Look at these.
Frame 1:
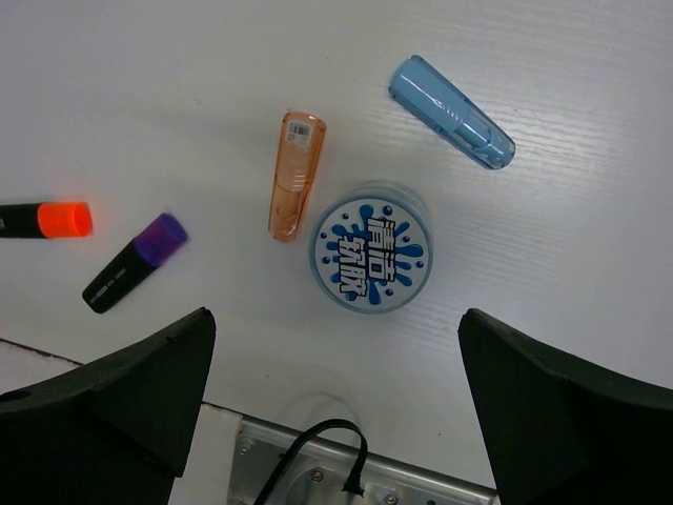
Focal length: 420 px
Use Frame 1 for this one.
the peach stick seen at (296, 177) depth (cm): 26.5
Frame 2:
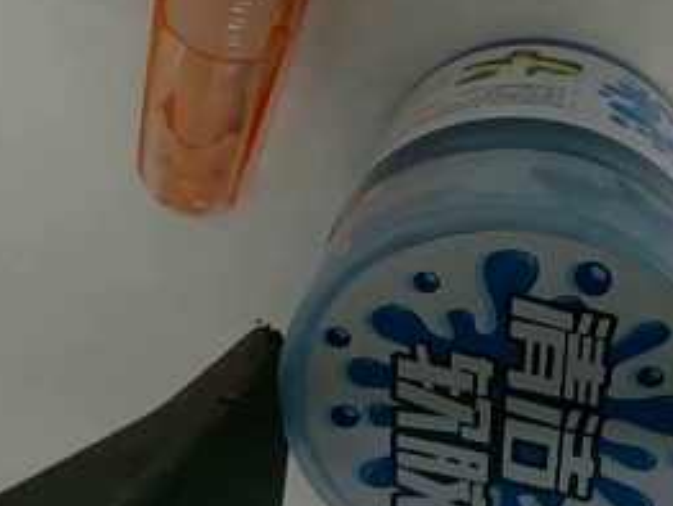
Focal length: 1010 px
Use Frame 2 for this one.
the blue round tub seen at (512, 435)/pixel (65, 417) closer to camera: blue round tub seen at (512, 435)
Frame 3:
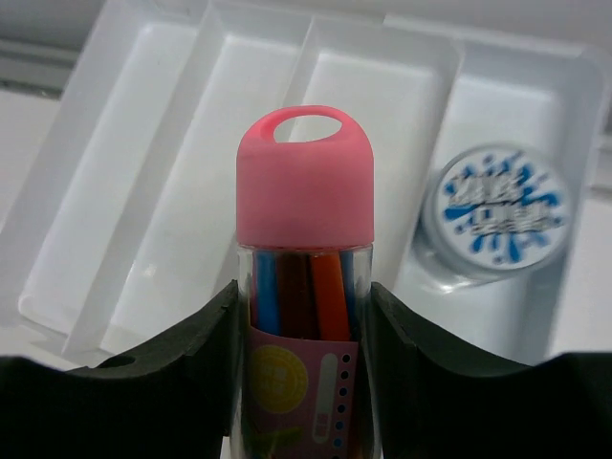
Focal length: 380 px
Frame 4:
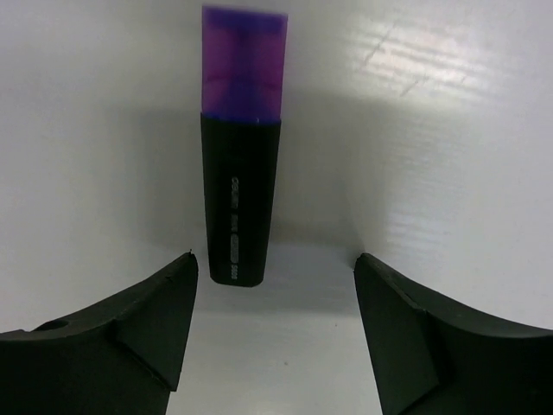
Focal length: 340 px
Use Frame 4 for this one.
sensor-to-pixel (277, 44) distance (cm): 10.3
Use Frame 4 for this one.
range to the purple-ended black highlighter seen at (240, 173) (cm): 11.5
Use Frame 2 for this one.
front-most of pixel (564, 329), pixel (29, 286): pixel (564, 329)
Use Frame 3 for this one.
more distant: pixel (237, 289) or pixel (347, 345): pixel (237, 289)
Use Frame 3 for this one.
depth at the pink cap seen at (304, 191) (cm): 10.8
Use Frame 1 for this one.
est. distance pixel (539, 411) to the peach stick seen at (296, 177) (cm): 20.8
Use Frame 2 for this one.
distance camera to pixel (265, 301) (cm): 22.2
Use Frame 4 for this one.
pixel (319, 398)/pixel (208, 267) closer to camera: pixel (208, 267)
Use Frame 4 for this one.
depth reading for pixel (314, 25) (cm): 10.9
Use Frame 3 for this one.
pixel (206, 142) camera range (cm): 28.2
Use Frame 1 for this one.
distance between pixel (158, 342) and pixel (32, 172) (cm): 29.4
